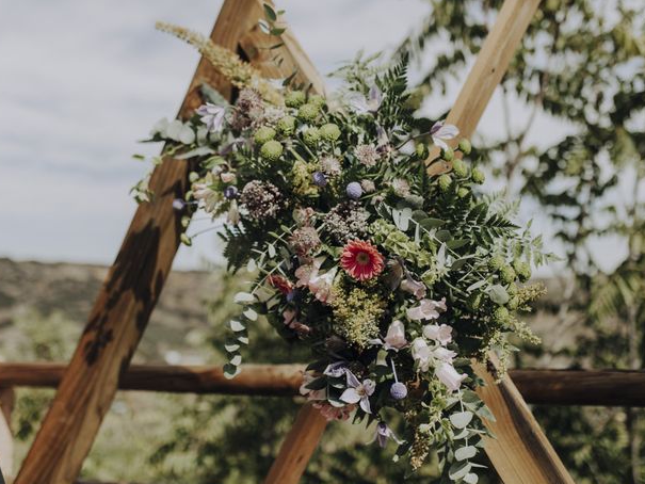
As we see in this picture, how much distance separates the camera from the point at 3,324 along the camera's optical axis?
6.01m

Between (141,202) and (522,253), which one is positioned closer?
(522,253)

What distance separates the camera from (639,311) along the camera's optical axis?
2.82 m

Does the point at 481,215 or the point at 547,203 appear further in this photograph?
the point at 547,203

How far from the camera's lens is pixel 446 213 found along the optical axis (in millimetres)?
1349

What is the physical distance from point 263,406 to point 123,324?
2111 millimetres

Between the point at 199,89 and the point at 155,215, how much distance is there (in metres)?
0.33

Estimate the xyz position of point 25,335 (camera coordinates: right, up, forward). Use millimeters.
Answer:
(-1941, -608, 5111)

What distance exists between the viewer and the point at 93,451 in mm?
4691

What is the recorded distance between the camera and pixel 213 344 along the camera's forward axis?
161 inches

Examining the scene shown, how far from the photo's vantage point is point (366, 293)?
4.26 ft

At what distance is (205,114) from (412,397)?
2.28ft

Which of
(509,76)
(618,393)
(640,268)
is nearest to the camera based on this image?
(618,393)

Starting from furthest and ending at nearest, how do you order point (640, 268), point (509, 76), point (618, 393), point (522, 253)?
point (509, 76) → point (640, 268) → point (618, 393) → point (522, 253)

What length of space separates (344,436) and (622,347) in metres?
1.35

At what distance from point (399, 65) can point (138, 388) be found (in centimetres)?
146

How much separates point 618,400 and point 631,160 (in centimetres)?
123

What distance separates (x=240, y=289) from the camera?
3808 millimetres

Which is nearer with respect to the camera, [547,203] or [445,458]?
[445,458]

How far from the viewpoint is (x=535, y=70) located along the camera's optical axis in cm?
307

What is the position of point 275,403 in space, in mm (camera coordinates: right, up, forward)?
(-237, -817, 3958)

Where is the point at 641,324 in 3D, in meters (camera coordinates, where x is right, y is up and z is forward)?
(1.18, -0.31, 2.88)

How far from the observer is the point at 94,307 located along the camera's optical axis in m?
1.97
